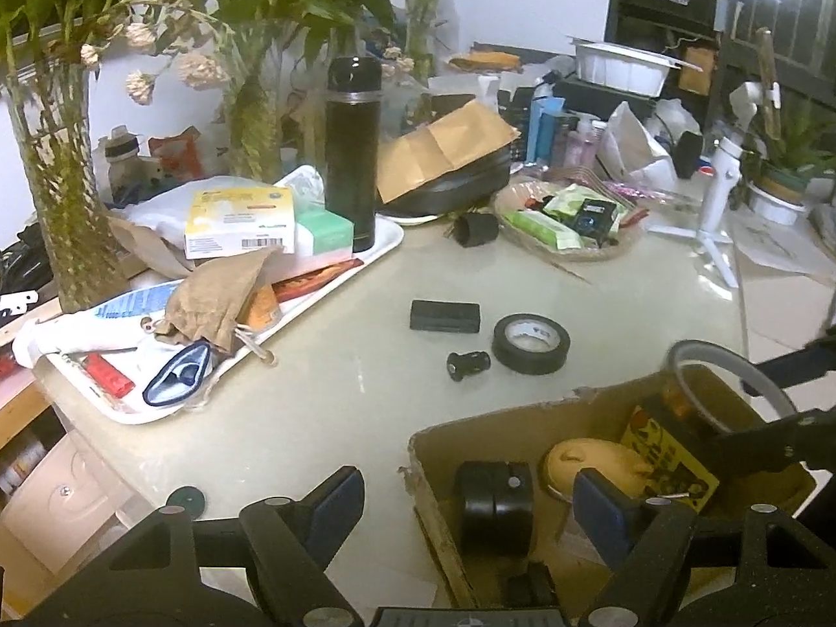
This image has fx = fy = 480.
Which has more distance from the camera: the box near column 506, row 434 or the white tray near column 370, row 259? The white tray.
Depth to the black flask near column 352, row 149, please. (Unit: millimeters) 497 millimeters.
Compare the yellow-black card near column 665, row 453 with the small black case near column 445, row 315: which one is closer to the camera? The yellow-black card.
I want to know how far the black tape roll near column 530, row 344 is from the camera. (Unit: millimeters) 467 millimeters.
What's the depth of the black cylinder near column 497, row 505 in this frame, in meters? 0.252 meters.
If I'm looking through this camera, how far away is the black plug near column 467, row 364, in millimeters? 407 millimeters.
